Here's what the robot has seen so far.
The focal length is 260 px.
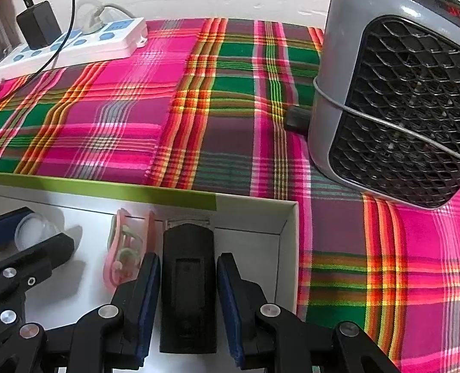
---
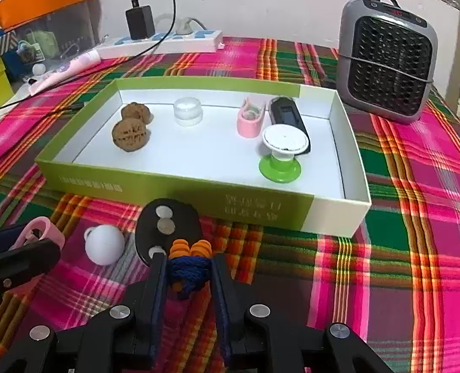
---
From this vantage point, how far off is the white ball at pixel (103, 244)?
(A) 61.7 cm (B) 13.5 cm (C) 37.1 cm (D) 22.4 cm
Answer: (B)
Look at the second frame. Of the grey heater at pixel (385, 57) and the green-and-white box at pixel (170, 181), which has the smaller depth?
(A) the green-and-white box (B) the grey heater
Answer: (A)
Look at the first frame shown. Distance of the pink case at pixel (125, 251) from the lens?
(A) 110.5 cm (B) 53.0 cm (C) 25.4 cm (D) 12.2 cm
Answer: (D)
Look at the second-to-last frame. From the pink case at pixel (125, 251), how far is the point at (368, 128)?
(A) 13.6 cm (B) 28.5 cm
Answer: (A)
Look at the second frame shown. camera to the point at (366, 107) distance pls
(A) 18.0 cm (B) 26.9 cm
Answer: (B)
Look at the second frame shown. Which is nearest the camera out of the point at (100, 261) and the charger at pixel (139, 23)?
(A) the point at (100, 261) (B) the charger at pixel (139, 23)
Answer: (A)
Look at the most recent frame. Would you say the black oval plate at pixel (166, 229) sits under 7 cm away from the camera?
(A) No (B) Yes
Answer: (A)
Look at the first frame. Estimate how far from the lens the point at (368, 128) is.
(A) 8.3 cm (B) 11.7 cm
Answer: (B)
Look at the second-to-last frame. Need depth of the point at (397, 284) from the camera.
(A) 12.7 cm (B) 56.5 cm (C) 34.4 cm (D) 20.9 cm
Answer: (A)
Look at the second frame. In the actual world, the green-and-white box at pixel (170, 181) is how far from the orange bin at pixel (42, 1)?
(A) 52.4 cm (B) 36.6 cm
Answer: (A)
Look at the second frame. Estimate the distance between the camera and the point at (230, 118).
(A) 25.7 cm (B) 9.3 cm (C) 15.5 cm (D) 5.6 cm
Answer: (A)
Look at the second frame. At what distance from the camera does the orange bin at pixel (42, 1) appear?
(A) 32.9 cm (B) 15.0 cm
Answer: (A)
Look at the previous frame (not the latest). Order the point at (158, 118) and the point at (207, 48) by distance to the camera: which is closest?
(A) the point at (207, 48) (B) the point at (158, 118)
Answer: (B)
